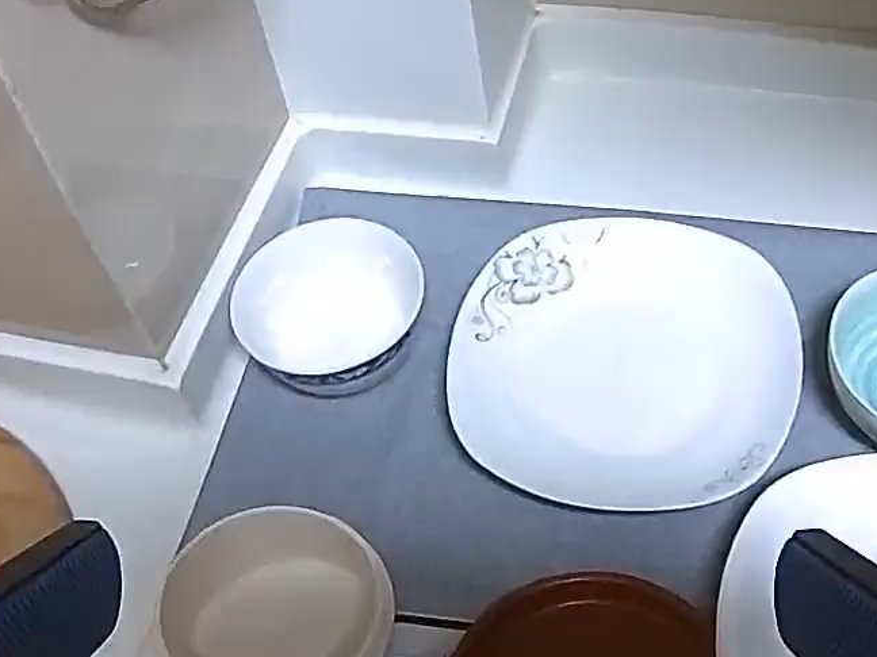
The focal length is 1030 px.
Suppose the photo fades out column by column, beginning on the left. Is the white flowered plate at (628, 358) gone before the middle of the picture?

No.

Pushing the white flowered plate at (628, 358) leftward: does that bring it nearer the image centre?

Yes.

